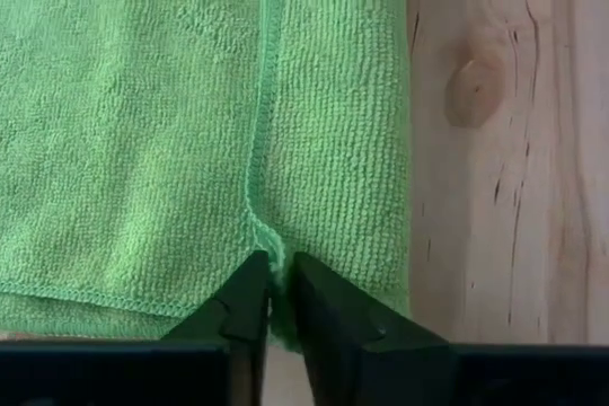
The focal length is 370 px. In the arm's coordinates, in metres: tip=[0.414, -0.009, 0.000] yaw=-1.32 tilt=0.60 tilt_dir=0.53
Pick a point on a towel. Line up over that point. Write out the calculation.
Towel: at (135, 139)
Going straight down, the gripper lands at: (289, 270)
Gap right in the image: about -0.052 m
Gap up in the image: about 0.045 m
Image right, in the arm's axes = (cos(yaw), sin(yaw)) = (cos(-1.32), sin(-1.32)) = (0.248, -0.969)
Image up, in the arm's axes = (-sin(yaw), cos(yaw)) = (0.969, 0.248)
Move = gap right * image right + gap up * image up = -0.052 * (0.248, -0.969) + 0.045 * (0.969, 0.248) = (0.031, 0.062) m
Target = tip + move = (0.414, -0.009) + (0.031, 0.062) = (0.445, 0.053) m
Distance to move = sqrt(0.031^2 + 0.062^2) = 0.069 m
Lined up before the move (within 0.02 m)? 0.069 >= 0.02, so no
